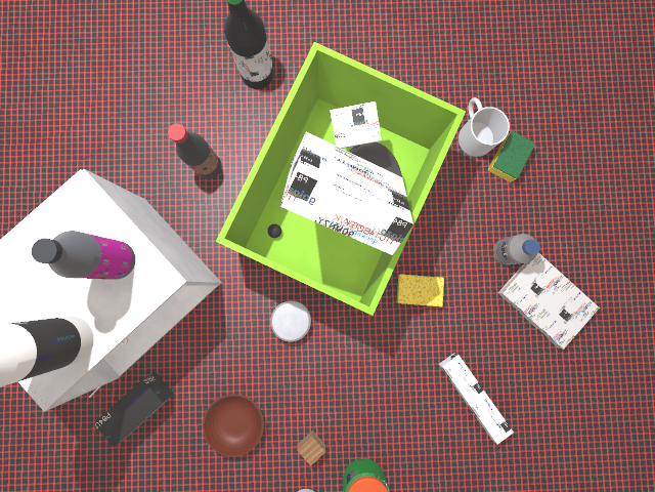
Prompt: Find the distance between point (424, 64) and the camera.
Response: 42.2 inches

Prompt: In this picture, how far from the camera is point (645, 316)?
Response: 40.5 inches

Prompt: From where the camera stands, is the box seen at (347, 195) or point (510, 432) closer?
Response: the box seen at (347, 195)

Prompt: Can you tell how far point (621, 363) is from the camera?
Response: 40.1 inches

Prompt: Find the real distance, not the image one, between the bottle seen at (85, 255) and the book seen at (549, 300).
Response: 35.0 inches

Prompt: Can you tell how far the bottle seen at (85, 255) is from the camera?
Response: 23.9 inches

